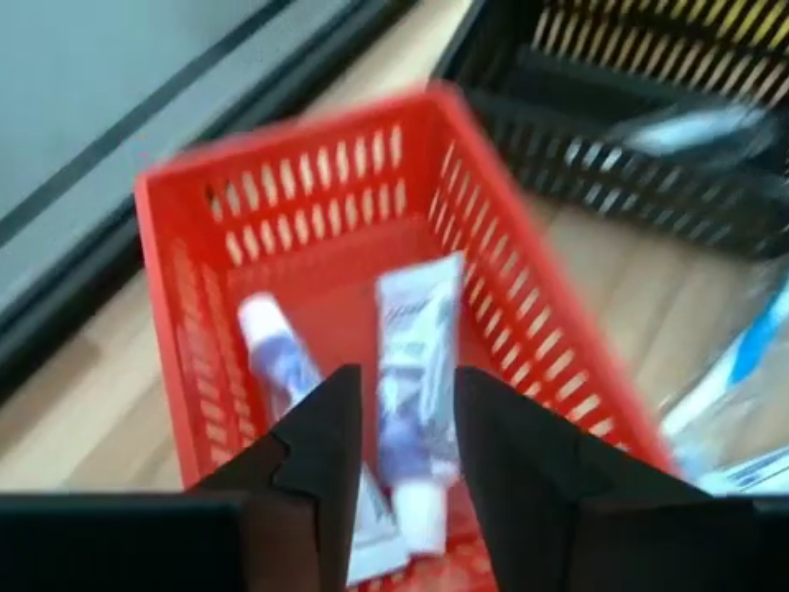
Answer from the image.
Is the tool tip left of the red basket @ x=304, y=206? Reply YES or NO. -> NO.
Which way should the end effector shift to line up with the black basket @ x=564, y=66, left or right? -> Right, that's it.
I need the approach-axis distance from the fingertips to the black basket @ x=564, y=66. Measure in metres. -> 0.187m ahead.
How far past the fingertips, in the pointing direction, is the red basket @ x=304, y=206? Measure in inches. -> About 4.2in along the axis.
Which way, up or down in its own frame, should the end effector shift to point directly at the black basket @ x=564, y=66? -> It's up in the gripper's frame.
